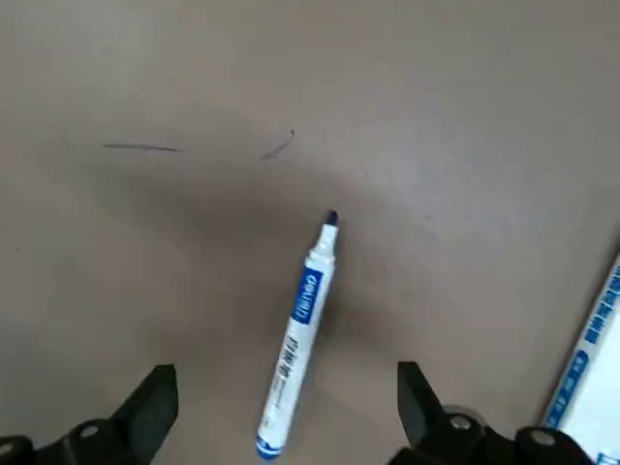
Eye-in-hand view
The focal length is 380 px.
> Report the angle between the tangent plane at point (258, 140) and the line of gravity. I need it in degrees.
90 deg.
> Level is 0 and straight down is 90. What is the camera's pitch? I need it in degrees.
82 deg.
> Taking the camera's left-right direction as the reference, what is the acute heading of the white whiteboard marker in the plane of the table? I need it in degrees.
75 deg.
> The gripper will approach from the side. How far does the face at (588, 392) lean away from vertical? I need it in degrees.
85 deg.
